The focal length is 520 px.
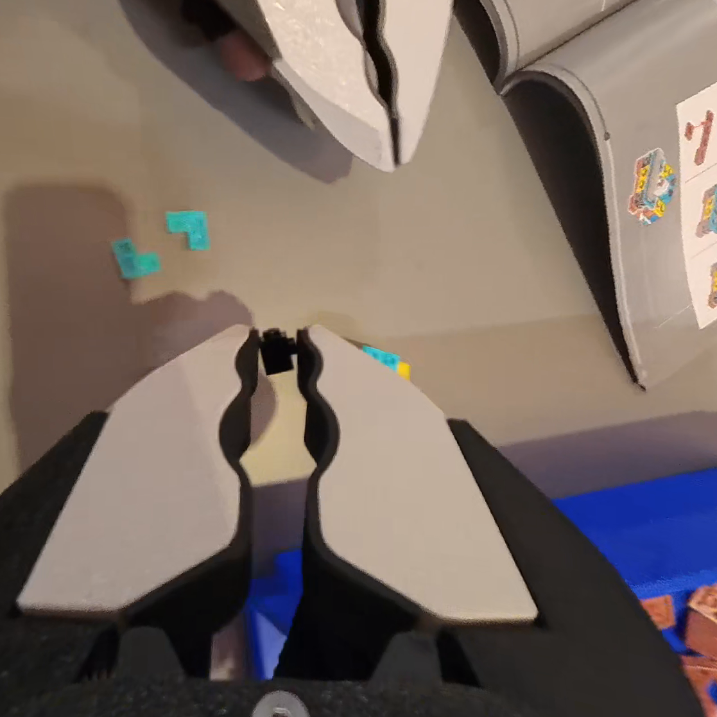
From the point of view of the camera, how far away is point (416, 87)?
176mm

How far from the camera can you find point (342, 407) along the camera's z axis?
99 millimetres

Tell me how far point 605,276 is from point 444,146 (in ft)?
0.351

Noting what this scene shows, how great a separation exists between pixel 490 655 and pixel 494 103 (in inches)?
10.21

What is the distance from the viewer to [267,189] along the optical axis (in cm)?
22.6

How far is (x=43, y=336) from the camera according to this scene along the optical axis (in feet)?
0.638

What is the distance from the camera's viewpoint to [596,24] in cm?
27.1

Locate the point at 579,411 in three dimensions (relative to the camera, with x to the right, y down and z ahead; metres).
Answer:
(0.107, 0.027, 0.281)

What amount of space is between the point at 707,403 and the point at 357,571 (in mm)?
300

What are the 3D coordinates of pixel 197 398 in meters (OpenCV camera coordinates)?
(-0.032, 0.008, 0.096)

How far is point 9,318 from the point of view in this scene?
19.0 centimetres

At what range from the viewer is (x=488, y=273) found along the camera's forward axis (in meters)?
0.264

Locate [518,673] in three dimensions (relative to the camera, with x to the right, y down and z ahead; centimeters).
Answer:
(1.7, 3.6, 6.2)

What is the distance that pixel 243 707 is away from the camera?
0.050 metres

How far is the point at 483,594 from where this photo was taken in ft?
0.229
